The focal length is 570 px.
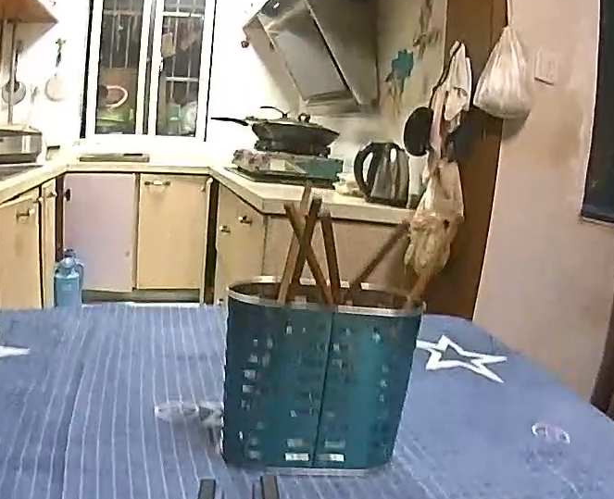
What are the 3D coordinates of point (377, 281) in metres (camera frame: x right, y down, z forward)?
(0.227, 0.100, 1.825)

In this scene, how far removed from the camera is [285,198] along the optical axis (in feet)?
5.623

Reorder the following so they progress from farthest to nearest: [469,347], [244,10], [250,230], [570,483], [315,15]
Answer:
1. [244,10]
2. [315,15]
3. [250,230]
4. [469,347]
5. [570,483]

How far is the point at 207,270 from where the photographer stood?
3038 mm

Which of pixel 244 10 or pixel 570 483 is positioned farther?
pixel 244 10

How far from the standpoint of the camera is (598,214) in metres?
1.699

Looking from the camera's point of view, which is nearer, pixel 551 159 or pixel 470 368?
pixel 470 368

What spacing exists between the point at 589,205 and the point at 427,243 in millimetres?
598

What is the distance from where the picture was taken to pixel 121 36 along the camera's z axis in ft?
10.874

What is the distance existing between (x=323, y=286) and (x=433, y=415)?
9.32 inches

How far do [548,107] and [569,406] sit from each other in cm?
117.9

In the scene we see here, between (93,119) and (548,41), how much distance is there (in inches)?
108.70

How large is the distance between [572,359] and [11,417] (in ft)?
5.880

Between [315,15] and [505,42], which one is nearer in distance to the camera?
[505,42]

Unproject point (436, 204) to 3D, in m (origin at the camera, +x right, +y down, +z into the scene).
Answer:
(0.374, -0.139, 1.616)

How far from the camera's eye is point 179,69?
3483mm

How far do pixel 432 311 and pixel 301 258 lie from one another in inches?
56.51

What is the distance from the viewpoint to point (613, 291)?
69.85 inches

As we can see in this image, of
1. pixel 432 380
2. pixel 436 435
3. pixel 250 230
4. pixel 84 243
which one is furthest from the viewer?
pixel 84 243

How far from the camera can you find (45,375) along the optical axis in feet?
1.788

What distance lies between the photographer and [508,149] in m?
1.525

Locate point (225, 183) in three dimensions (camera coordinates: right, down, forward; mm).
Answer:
(-348, -291, 2460)

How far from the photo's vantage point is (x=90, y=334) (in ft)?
2.203
